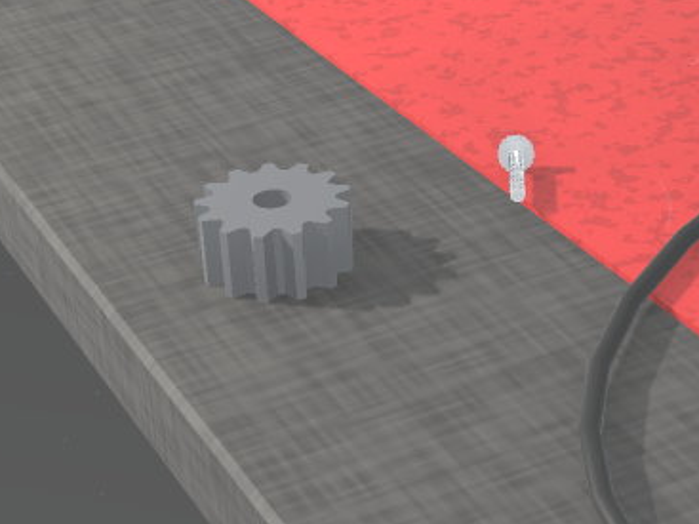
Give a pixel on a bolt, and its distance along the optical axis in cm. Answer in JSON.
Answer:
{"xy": [517, 162], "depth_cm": 61.0}

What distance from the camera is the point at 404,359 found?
546mm

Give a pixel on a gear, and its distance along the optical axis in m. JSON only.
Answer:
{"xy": [275, 231], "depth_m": 0.567}

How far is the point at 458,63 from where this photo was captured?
26.83 inches

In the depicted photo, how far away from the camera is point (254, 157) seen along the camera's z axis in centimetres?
64.1

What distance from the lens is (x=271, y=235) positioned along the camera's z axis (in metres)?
0.567

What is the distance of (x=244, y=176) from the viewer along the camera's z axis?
592mm

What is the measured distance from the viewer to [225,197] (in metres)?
0.582
